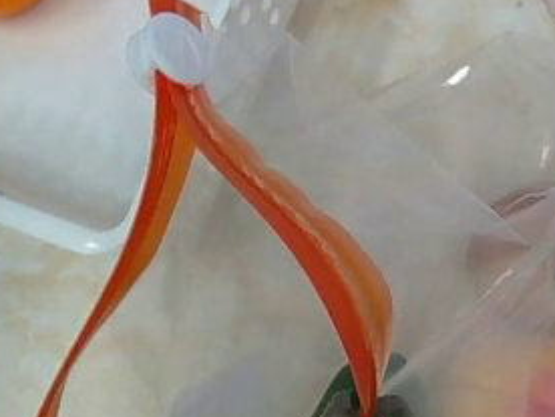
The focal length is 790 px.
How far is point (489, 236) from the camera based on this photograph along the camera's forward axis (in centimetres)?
35.3

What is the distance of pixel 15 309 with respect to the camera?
0.409 metres

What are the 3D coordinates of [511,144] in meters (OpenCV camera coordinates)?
(0.110, -0.030, 0.364)

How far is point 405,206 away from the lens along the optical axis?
37.0cm

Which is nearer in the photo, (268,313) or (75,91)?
(268,313)

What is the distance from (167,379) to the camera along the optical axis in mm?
381

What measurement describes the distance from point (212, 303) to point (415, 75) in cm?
14.6

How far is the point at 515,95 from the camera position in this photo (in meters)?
0.369

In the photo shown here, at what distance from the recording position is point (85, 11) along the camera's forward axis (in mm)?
433

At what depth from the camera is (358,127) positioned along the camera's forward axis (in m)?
0.384

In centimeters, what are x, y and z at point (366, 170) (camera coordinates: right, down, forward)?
(4.3, -1.8, 37.8)

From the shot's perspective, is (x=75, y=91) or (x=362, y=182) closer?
(x=362, y=182)

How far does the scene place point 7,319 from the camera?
1.343 feet

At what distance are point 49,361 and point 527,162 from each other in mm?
250

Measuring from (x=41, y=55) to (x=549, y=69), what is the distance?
255 millimetres

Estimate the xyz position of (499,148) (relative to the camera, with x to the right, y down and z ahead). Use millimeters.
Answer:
(104, -29, 365)

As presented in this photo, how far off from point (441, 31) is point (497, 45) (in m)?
0.028

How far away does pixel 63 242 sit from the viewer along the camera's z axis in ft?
1.038

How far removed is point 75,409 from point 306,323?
121 millimetres

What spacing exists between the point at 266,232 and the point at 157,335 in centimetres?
7.2
